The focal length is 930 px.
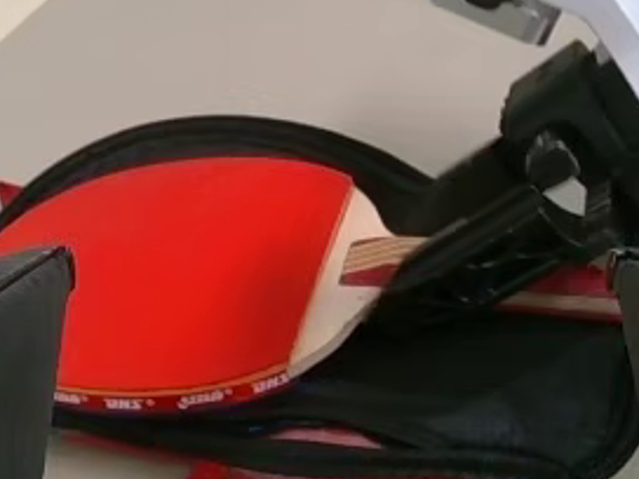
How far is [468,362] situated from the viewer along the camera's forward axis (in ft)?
1.014

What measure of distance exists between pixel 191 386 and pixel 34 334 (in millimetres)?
220

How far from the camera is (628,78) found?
0.243 metres

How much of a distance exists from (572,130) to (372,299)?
0.091 m

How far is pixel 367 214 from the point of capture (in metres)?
0.352

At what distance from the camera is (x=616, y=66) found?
248mm

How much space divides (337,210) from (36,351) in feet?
0.890

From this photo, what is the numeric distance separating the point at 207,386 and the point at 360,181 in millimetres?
118

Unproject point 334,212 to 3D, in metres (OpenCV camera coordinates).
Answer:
(0.006, -0.011, 0.358)

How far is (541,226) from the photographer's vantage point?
279 mm

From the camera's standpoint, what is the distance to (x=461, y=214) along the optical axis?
0.994 ft

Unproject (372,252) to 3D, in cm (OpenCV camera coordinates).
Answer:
(1.9, 0.4, 32.5)

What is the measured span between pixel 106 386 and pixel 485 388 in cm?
12.4

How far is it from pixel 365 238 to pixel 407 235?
0.020 meters

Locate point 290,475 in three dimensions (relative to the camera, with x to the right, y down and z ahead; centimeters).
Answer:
(-0.9, 7.1, 28.5)

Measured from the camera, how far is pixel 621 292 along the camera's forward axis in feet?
0.361

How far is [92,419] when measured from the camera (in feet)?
1.037

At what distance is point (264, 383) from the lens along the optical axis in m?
0.305
